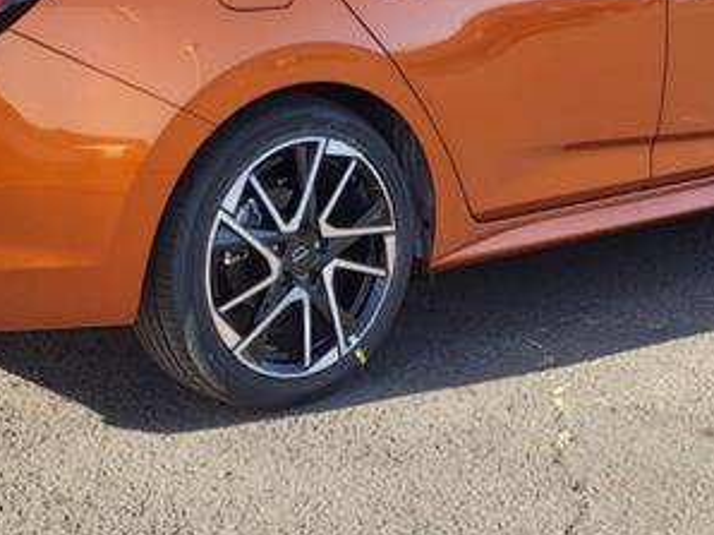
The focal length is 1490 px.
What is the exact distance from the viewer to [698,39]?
424 cm

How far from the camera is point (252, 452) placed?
3.44 meters

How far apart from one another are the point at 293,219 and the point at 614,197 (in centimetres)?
111

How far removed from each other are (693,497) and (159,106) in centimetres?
142

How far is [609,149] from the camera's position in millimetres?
4129

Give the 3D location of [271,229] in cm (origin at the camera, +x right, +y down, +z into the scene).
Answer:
(-20, -9, 354)

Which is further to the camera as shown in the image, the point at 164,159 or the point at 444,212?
the point at 444,212

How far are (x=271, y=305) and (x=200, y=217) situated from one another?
327mm

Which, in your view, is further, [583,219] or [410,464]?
[583,219]

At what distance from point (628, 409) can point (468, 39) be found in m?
0.99

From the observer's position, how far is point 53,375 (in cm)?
386

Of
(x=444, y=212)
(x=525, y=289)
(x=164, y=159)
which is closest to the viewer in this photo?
(x=164, y=159)

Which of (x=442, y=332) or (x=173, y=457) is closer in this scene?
(x=173, y=457)

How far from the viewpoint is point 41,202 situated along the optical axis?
10.2 ft

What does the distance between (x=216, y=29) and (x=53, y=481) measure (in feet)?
3.43

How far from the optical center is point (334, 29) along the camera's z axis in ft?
11.3

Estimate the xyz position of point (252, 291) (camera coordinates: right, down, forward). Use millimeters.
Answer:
(-246, 56, 3523)

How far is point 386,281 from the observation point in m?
3.76

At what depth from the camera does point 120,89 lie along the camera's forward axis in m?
3.14

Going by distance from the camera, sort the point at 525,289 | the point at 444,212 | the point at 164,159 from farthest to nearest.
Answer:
the point at 525,289 → the point at 444,212 → the point at 164,159

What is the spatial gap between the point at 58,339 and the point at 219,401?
2.34 feet

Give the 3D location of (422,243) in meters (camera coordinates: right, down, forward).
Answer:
(0.17, -0.06, 3.85)

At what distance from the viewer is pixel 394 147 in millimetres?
3785
